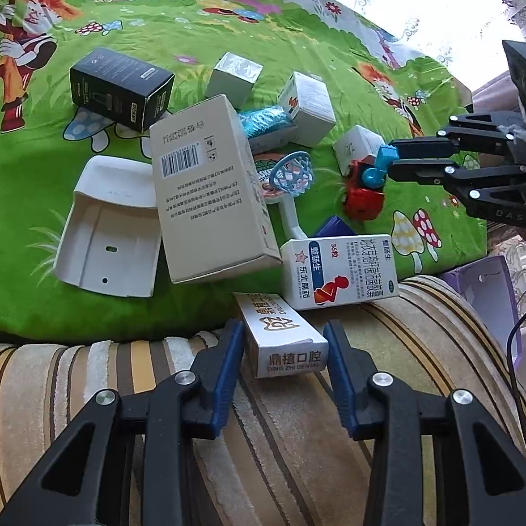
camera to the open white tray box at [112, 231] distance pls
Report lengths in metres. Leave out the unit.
0.151
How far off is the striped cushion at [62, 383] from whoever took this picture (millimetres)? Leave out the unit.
86
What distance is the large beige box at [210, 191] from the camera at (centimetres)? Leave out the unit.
12.9
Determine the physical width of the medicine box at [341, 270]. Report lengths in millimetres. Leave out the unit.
40
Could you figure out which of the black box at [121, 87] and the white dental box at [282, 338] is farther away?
black box
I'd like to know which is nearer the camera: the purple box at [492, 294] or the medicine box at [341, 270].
medicine box
